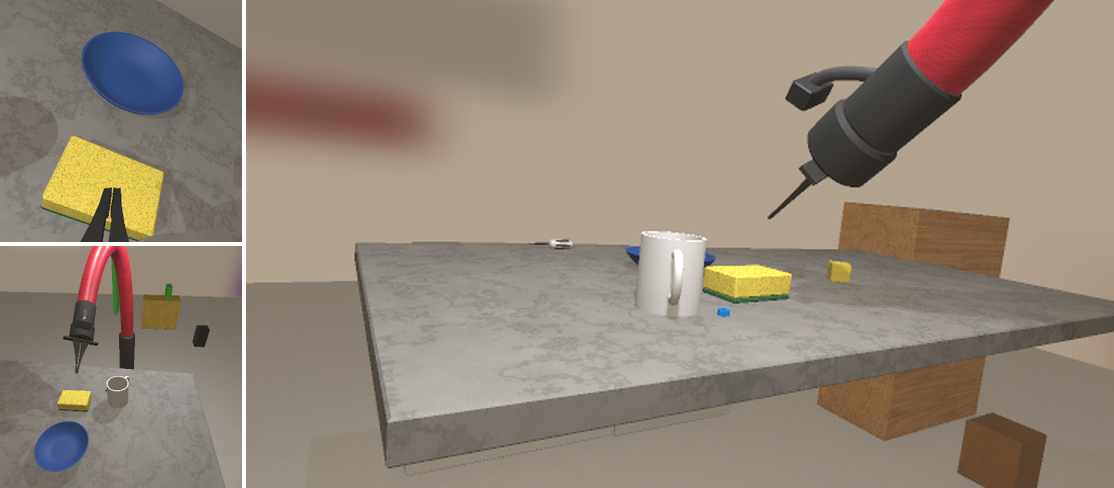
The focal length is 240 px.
What's the camera's distance to point (156, 108)?
1: 54.1 cm 2: 31.4 cm
Answer: 2
How far off is the bowl at (132, 73) from whoever took this picture?
1: 18.7 cm 2: 66.0 cm 3: 35.1 cm
Answer: 3
What depth would a depth sensor at the camera report for point (7, 139)?
1: 24.8 cm 2: 42.4 cm 3: 72.4 cm
Answer: 1
From where the camera is, is point (83, 222) the more distant one compared to point (202, 229)?
1: No 2: Yes
Answer: 1
Find the distance between point (79, 21) and the camera.
1: 64.0 cm 2: 13.8 cm 3: 23.0 cm 4: 38.3 cm
Answer: 4
